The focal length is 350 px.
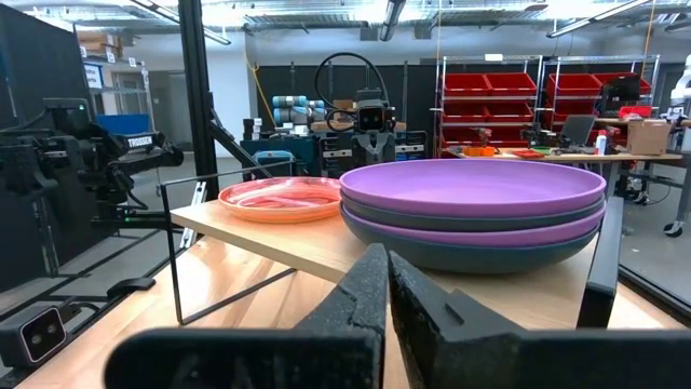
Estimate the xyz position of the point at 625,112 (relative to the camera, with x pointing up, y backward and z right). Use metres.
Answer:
(0.830, -3.444, 2.781)

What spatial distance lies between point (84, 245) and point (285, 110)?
1971 mm

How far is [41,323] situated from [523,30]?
541.2cm

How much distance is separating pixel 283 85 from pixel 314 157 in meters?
1.655

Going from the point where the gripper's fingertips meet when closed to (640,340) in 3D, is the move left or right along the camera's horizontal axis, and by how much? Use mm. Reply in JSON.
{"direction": "right", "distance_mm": 19}

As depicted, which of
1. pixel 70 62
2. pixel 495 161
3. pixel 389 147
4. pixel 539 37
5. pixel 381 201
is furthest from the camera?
pixel 539 37

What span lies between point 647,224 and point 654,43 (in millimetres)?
2804

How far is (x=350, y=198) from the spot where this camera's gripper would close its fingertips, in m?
0.134

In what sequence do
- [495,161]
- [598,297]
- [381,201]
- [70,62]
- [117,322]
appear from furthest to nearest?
[70,62] → [117,322] → [495,161] → [381,201] → [598,297]

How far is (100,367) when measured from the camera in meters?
0.353

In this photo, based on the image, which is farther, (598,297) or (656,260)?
(656,260)

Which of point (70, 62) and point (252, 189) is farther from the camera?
point (70, 62)

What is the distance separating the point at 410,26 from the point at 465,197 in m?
4.811

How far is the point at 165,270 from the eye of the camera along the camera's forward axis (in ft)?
1.869

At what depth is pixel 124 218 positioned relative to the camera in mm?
793

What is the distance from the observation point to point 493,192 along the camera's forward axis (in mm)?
321

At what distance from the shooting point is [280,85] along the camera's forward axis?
156.89 inches

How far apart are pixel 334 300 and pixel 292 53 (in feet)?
16.283

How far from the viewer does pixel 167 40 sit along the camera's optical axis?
450.1cm

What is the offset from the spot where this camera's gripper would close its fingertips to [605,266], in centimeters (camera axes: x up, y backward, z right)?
(-1.6, -6.0, 11.6)

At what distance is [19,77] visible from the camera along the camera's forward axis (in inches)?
88.33

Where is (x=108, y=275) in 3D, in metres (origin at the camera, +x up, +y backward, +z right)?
(-0.545, -2.405, -1.651)

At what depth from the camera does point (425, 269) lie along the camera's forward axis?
0.739ft

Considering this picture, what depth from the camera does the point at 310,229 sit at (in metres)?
0.323

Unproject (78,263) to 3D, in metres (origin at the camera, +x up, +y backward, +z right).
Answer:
(-0.506, -2.625, -2.033)

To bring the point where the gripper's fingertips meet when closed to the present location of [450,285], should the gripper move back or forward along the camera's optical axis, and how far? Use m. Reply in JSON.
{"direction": "forward", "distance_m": 0.106}
